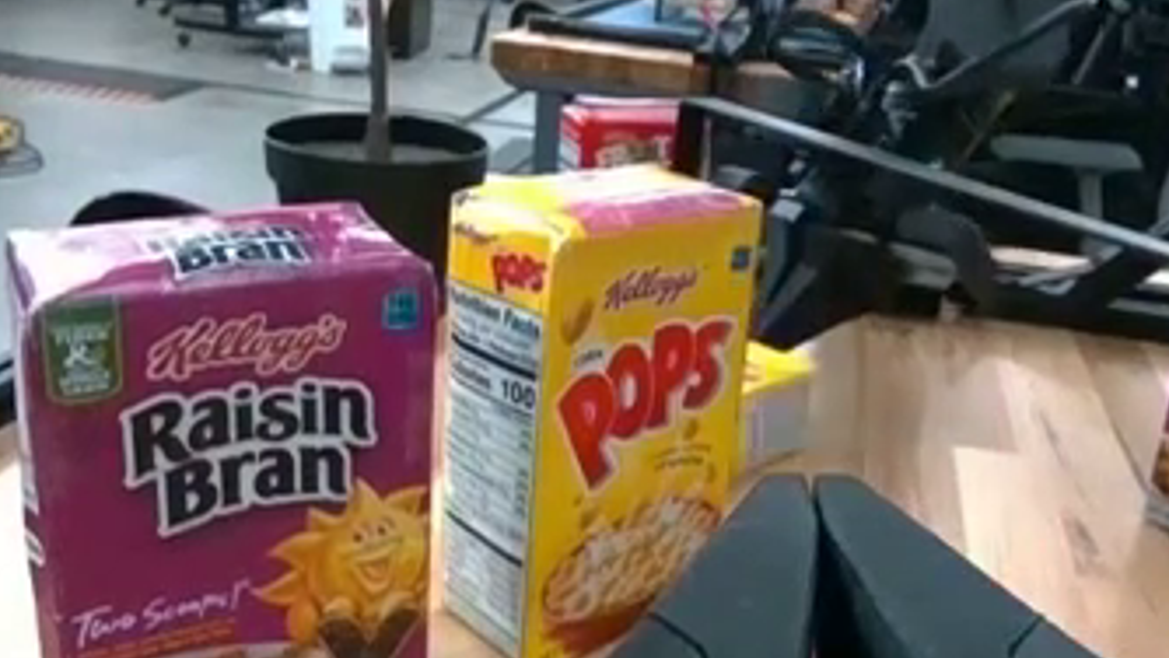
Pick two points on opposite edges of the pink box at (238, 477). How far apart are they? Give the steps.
Actual size ≈ 7.6 cm
Edge pixels: (26, 477), (428, 477)
Apparent size = 428 - 26 = 402 px
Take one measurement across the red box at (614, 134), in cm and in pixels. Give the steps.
Actual size ≈ 6.5 cm
Edge pixels: (561, 134), (673, 134)
Apparent size = 673 - 561 = 112 px
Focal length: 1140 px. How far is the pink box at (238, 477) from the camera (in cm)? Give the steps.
Depth = focal length × actual size / apparent size = 1140 × 7.6 / 402 = 21.6 cm
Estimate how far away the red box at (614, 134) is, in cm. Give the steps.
Depth = focal length × actual size / apparent size = 1140 × 6.5 / 112 = 66.2 cm
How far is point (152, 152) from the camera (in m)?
4.110
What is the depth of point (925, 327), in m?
0.754
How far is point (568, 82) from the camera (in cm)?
188.8
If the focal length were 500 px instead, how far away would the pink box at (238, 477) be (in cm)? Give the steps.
Depth = focal length × actual size / apparent size = 500 × 7.6 / 402 = 9.5 cm
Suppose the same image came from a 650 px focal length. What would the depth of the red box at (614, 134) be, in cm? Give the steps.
Depth = focal length × actual size / apparent size = 650 × 6.5 / 112 = 37.7 cm
